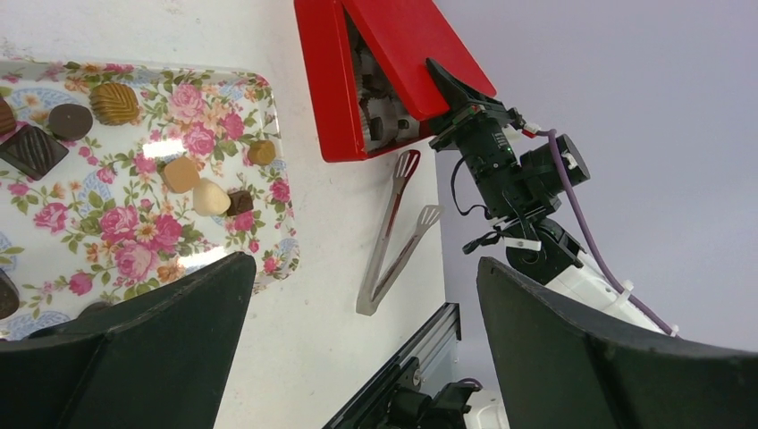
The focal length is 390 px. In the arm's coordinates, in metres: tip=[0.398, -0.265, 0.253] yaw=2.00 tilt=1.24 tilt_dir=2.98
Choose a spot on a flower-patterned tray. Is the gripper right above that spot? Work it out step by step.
Flower-patterned tray: pixel (104, 236)
Where the gripper would land: (91, 243)
Gap right in the picture ≈ 0.009 m
Gap up in the picture ≈ 0.005 m
Picture right, in the arm's axes = (cos(yaw), sin(yaw)) = (cos(2.00), sin(2.00)) = (-0.416, 0.909)
Picture up, in the arm's axes = (-sin(yaw), cos(yaw)) = (-0.909, -0.416)
Move = gap right * picture right + gap up * picture up = 0.009 * (-0.416, 0.909) + 0.005 * (-0.909, -0.416) = (-0.008, 0.006) m
New position = tip + move = (0.398, -0.265) + (-0.008, 0.006) = (0.390, -0.259) m
Length of the move = sqrt((-0.008)^2 + 0.006^2) = 0.010 m
Lined up (within 0.02 m)? 0.010 < 0.02, so yes
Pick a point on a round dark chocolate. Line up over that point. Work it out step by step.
Round dark chocolate: pixel (70, 120)
Where the gripper would land: (91, 243)
Gap right in the picture ≈ -0.019 m
Gap up in the picture ≈ 0.083 m
Picture right, in the arm's axes = (cos(yaw), sin(yaw)) = (cos(2.00), sin(2.00)) = (-0.416, 0.909)
Picture up, in the arm's axes = (-sin(yaw), cos(yaw)) = (-0.909, -0.416)
Move = gap right * picture right + gap up * picture up = -0.019 * (-0.416, 0.909) + 0.083 * (-0.909, -0.416) = (-0.068, -0.052) m
New position = tip + move = (0.398, -0.265) + (-0.068, -0.052) = (0.330, -0.317) m
Length of the move = sqrt((-0.068)^2 + (-0.052)^2) = 0.086 m
Lined up already (within 0.02 m)? 0.086 >= 0.02, so no
